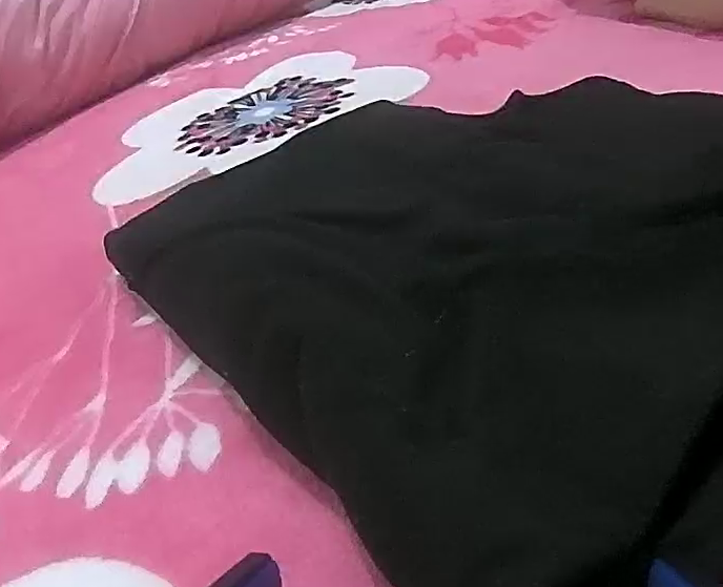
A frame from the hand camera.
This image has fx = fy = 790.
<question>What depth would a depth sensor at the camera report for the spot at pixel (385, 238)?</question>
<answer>about 25.4cm</answer>
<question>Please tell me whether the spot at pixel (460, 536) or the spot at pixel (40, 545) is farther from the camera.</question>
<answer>the spot at pixel (40, 545)</answer>
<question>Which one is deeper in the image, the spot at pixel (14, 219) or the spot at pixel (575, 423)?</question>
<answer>the spot at pixel (14, 219)</answer>
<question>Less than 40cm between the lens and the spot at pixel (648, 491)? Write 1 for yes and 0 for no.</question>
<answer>1</answer>
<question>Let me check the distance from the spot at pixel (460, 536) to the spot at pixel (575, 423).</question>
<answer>about 4.2cm</answer>
